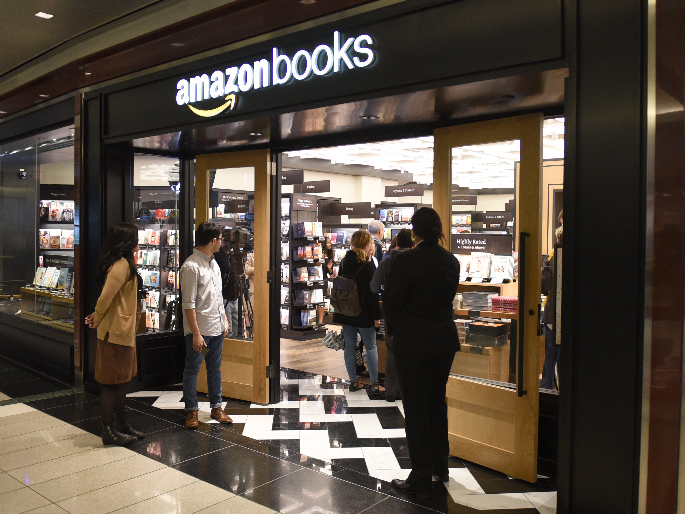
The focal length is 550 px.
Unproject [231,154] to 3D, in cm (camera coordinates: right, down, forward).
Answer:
(-99, -91, 492)

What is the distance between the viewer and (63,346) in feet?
18.7

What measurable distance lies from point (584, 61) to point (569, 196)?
0.61m

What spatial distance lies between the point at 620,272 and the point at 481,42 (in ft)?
4.30

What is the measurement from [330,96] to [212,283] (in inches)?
66.7

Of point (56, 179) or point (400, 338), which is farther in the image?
point (56, 179)

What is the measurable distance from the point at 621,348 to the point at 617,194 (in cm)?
67

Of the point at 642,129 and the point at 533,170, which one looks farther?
the point at 533,170

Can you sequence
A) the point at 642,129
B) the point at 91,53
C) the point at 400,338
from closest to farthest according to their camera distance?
the point at 642,129
the point at 400,338
the point at 91,53

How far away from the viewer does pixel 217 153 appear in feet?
16.6

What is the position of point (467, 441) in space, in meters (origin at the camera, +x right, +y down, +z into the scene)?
(0.81, 1.20, 3.58)

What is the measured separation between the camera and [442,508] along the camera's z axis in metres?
2.96

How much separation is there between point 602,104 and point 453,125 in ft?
4.36

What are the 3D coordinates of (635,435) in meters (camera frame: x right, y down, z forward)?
(1.27, 0.77, 2.38)

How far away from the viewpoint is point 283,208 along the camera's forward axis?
896 cm

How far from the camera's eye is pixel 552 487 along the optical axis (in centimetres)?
322

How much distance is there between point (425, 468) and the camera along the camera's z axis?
307cm

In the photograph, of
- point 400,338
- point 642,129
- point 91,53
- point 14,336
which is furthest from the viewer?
point 14,336

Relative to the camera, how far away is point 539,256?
10.7ft

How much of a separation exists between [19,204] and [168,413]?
15.7 ft

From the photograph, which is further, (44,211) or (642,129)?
(44,211)

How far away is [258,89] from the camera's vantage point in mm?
3829

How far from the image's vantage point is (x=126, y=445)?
152 inches
